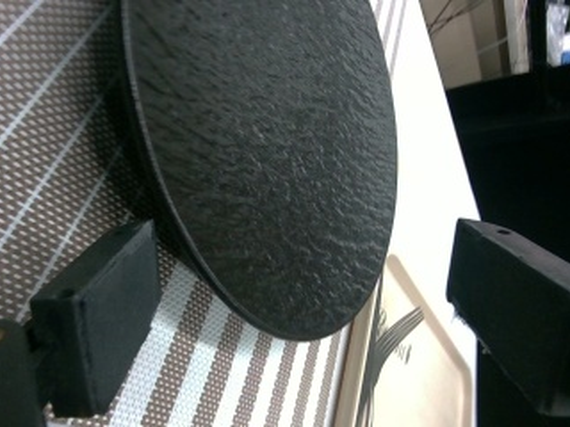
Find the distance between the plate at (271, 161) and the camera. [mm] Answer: 160 millimetres
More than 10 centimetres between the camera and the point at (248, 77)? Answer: yes
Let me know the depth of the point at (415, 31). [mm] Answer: 431 millimetres
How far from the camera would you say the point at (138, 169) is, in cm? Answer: 12.2 centimetres
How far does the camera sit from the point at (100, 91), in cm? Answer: 11.2 centimetres
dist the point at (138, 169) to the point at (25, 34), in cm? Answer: 4.5 centimetres
